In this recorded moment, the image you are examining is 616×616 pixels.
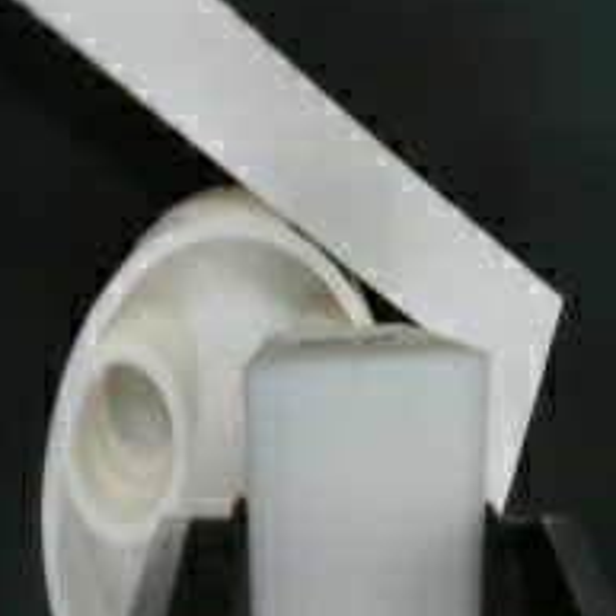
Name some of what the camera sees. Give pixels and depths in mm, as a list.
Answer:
- seat [193, 352]: 152 mm
- leg [365, 480]: 77 mm

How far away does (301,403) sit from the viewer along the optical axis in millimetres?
76

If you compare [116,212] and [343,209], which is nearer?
[343,209]

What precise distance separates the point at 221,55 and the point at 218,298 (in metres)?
0.043

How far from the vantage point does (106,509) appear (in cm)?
13.8

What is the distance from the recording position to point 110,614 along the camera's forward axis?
161 millimetres

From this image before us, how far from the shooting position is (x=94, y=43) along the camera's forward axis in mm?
121

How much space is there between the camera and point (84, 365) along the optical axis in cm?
12.9

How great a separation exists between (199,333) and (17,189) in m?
0.059

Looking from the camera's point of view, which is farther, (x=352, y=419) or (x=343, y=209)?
(x=343, y=209)

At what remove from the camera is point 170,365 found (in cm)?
13.6

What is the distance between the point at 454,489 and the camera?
0.078 metres

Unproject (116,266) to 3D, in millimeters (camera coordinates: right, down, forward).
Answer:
(-59, -7, 159)

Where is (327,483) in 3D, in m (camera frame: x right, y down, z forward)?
(0.003, 0.015, 0.077)

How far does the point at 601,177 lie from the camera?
16.6cm

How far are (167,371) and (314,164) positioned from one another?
0.049m

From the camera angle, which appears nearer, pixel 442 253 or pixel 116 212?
pixel 442 253

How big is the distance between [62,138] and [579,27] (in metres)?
0.162
